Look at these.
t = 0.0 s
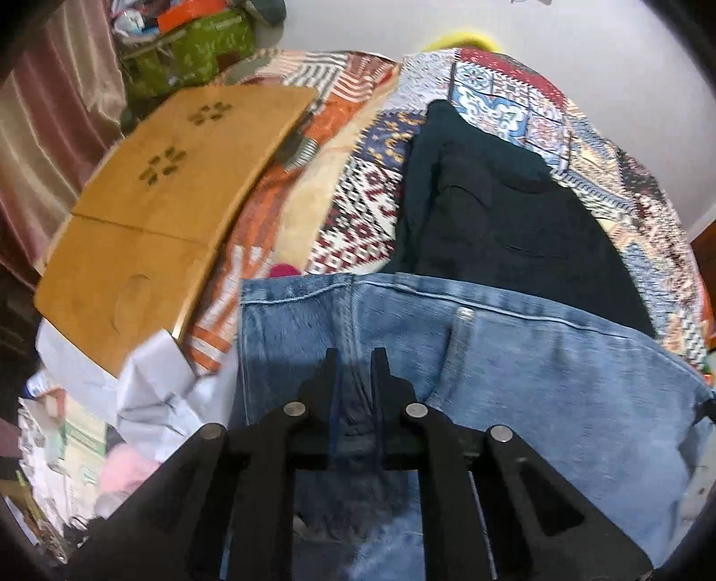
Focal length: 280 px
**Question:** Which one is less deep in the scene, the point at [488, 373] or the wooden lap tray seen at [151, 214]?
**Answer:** The point at [488, 373] is closest.

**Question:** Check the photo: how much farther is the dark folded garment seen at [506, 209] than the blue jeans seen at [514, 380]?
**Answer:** It's 8.4 cm deeper.

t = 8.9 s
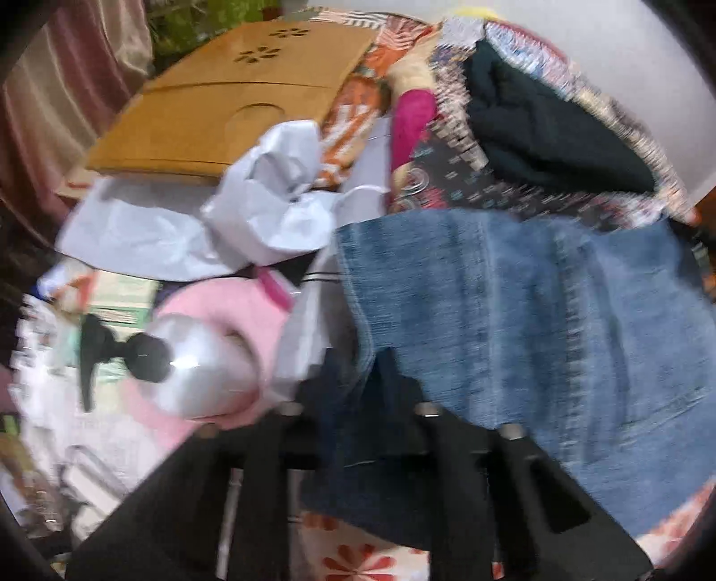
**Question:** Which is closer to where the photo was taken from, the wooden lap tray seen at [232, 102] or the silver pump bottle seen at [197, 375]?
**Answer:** Closer: the silver pump bottle

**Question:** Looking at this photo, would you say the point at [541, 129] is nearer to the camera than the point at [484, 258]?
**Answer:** no

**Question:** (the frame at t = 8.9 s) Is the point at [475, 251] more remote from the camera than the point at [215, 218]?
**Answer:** no

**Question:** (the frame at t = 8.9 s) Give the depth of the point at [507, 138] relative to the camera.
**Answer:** Around 20.0 cm.

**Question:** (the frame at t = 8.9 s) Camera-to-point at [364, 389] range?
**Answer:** 10.9 cm or so.

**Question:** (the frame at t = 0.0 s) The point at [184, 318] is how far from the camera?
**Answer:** Its depth is about 21.3 cm.

